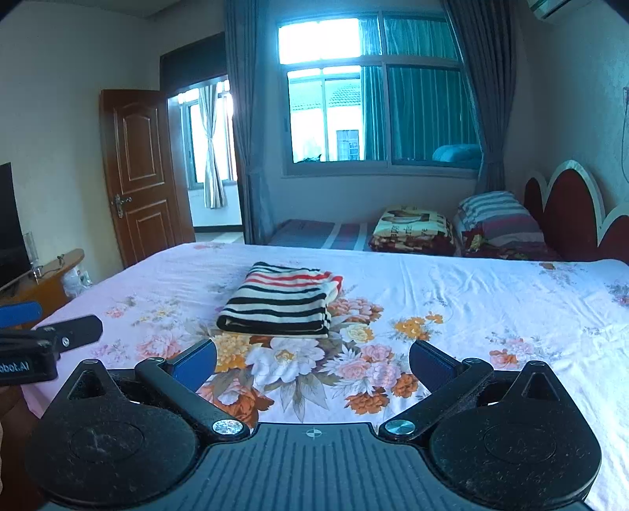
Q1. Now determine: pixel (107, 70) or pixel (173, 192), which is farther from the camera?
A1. pixel (173, 192)

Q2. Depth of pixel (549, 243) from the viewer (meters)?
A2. 1.45 m

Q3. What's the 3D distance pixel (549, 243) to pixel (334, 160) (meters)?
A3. 1.73 m

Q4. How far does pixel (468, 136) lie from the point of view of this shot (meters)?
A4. 1.93 m

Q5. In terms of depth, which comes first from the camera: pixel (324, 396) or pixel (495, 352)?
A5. pixel (324, 396)

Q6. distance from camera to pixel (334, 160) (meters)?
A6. 2.25 m

